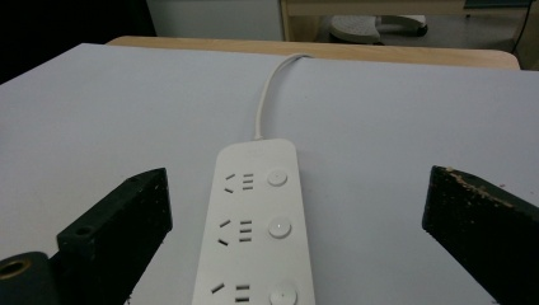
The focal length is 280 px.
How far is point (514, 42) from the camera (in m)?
1.26
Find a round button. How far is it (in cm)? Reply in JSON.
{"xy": [280, 225], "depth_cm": 17.5}
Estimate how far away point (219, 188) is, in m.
0.21
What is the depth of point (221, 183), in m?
0.21
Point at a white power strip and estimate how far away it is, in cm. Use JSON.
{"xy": [254, 261], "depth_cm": 16.3}
